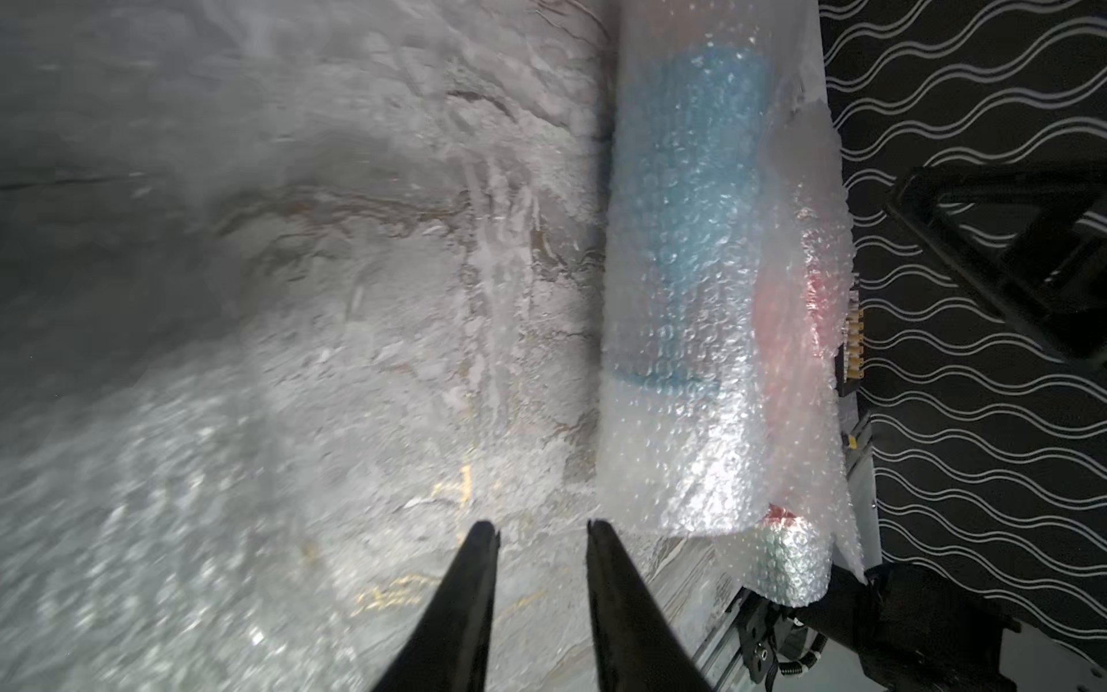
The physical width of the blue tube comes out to 3.2 inches.
